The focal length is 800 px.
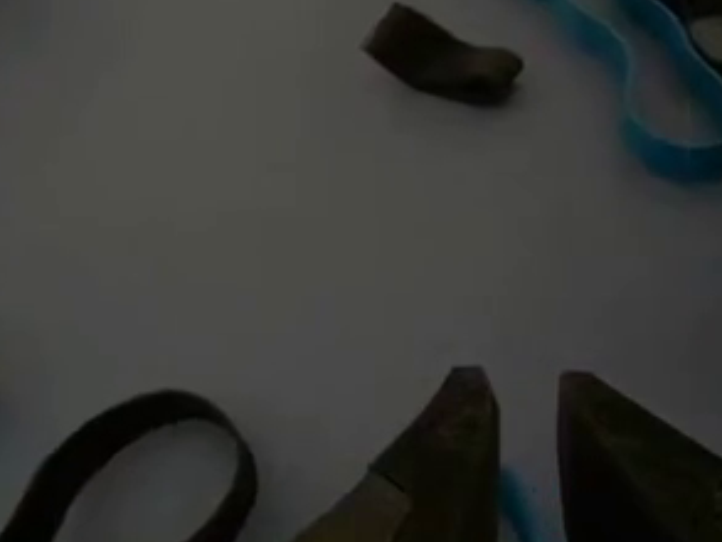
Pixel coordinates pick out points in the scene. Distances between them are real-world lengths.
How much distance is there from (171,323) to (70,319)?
0.033 meters

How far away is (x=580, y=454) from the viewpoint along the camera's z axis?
88mm

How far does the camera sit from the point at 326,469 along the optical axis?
8.55 inches

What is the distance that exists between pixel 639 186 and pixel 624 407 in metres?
0.185

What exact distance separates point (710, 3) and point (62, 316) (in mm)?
261

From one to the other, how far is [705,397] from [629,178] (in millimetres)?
84

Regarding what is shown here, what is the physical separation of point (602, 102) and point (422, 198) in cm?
7.8

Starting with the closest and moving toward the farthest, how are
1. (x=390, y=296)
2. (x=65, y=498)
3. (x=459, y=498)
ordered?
1. (x=459, y=498)
2. (x=65, y=498)
3. (x=390, y=296)

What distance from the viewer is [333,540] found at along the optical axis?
6.3 centimetres

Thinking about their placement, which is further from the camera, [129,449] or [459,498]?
[129,449]

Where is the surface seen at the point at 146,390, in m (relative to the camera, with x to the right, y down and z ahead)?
(-0.061, 0.035, 0.241)

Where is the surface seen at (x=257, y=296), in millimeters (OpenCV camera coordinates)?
(-31, 8, 255)

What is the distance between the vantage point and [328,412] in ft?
0.745

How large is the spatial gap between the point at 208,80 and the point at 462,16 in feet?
0.344

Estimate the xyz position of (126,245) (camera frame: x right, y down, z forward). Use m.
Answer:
(-0.077, -0.009, 0.276)

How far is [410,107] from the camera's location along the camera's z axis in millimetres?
296

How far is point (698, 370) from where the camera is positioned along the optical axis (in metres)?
0.216

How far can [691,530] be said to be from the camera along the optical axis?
6.1 cm

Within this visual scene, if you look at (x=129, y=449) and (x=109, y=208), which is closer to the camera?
(x=129, y=449)

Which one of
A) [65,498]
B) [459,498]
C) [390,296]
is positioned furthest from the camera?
[390,296]

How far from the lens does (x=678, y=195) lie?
25.4 centimetres

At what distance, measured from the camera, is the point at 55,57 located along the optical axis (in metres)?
0.345

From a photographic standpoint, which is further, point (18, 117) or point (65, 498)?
point (18, 117)
